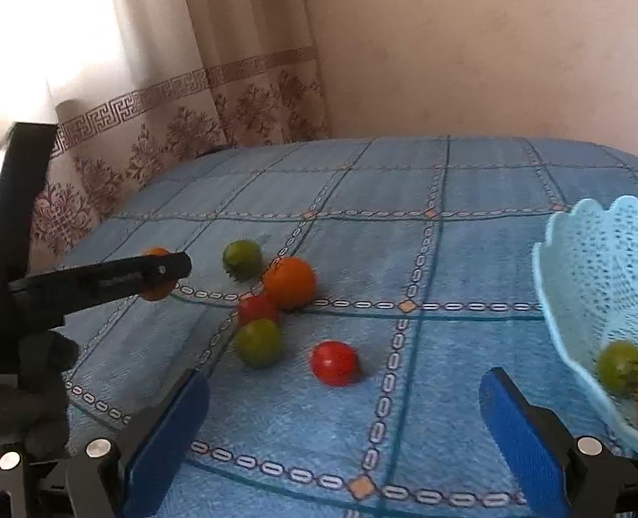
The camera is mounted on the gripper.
How far back from the lens is the pale blue lattice basket at [637, 243] in cm? Roughly is fine. Leave out the unit. 18
Say which is more distant from the camera: the red tomato at [335, 362] or the orange at [289, 282]. orange
From where this photo was taken, how far away is the spot at [544, 73] in cm? Roughly is fine. Leave out the unit. 85
